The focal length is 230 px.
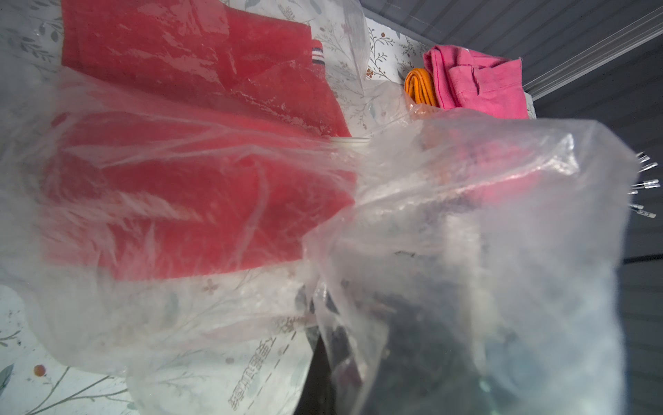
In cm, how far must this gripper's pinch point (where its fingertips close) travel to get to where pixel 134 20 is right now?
31.0

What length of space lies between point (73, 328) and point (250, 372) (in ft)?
0.473

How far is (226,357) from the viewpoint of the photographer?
0.716 ft

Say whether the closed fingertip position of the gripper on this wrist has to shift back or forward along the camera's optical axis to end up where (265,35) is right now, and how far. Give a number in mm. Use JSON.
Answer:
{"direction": "forward", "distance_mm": 180}

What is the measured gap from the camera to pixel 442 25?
0.483 m

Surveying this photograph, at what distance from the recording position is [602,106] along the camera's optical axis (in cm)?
56.4

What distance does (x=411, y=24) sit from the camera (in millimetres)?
475

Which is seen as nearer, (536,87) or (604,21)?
(604,21)

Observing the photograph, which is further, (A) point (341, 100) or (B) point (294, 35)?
(A) point (341, 100)

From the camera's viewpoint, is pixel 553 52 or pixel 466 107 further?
pixel 553 52

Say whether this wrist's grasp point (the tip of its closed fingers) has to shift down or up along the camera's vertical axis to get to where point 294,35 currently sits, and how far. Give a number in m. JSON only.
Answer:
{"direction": "up", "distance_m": 0.249}

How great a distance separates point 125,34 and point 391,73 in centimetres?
36.1

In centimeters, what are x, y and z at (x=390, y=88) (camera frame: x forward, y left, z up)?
(38.1, -9.8, 18.2)

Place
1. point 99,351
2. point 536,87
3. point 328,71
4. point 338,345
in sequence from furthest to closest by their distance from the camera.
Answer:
1. point 536,87
2. point 328,71
3. point 99,351
4. point 338,345

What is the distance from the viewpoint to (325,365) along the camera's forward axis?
7.2cm

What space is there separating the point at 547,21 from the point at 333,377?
747 millimetres

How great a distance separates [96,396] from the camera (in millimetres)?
179

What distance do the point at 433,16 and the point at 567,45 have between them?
37.0 centimetres

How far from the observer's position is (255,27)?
0.271 m

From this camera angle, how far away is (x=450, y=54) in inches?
14.73

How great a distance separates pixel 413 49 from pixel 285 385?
21.33 inches

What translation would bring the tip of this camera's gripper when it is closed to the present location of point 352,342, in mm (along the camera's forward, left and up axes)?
(7, -9, -6)

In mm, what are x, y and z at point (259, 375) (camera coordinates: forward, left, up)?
(223, 68, -152)

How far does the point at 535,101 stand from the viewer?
2.237 ft

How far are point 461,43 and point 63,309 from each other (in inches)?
29.47

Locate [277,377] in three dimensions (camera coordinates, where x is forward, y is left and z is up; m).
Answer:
(0.228, 0.053, -0.157)

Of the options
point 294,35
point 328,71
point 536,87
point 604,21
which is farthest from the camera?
point 536,87
